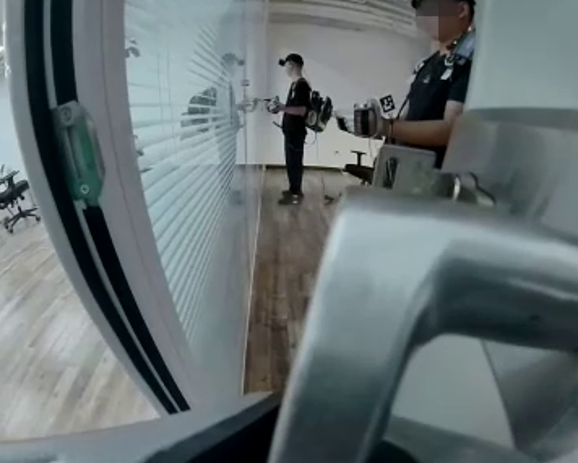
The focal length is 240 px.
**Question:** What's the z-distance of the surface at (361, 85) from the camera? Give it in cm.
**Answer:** 389.9

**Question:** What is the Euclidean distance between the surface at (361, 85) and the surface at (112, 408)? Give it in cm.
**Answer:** 495.9

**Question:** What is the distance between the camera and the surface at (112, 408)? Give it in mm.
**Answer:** 794

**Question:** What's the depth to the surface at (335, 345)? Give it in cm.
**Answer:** 5.4

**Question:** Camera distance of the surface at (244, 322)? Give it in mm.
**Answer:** 1255

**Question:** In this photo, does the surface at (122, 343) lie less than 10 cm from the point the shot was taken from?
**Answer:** no

